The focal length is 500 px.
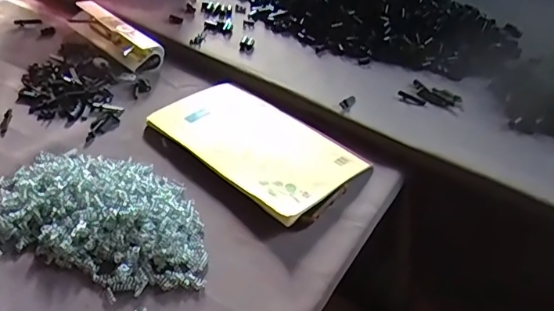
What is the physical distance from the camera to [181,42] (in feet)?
2.242

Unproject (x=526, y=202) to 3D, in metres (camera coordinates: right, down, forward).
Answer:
(0.252, 0.048, 0.518)

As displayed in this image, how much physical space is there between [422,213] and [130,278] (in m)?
0.336

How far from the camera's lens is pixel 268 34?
0.735 meters

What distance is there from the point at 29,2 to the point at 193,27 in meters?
0.258

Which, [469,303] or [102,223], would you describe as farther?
[469,303]

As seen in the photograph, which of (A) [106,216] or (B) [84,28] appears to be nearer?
(A) [106,216]

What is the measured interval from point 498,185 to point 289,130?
0.229 m

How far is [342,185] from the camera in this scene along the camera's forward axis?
0.505 meters

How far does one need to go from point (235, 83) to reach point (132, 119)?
5.50 inches

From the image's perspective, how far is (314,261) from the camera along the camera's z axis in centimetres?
43.9

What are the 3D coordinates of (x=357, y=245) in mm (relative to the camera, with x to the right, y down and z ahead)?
(72, 81, 454)

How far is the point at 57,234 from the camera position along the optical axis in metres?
0.406

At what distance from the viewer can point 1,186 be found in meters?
0.451

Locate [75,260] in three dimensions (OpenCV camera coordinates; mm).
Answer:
(-161, 84, 398)

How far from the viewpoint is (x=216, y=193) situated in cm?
48.4

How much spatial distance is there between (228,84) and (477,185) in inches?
12.10

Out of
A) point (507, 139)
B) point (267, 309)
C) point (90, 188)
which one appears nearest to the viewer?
point (267, 309)

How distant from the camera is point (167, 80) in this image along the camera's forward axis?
64.0cm

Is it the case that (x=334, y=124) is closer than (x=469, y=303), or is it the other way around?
(x=334, y=124)

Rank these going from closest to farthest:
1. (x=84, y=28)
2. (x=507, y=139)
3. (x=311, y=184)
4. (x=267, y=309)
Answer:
(x=267, y=309) → (x=311, y=184) → (x=507, y=139) → (x=84, y=28)

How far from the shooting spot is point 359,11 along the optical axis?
761 mm

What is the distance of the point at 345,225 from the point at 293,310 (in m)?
0.113
